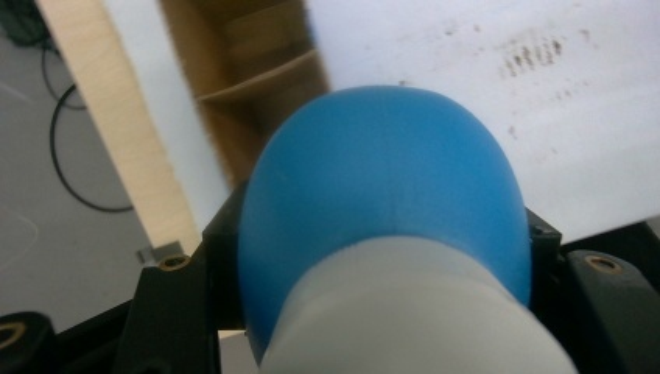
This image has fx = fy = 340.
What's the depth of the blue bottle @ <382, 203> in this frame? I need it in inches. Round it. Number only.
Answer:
3
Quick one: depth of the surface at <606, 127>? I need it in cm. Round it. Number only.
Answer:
40
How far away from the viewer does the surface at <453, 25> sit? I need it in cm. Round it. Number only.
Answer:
38
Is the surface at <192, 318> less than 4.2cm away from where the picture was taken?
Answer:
no
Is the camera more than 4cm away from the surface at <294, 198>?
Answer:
yes
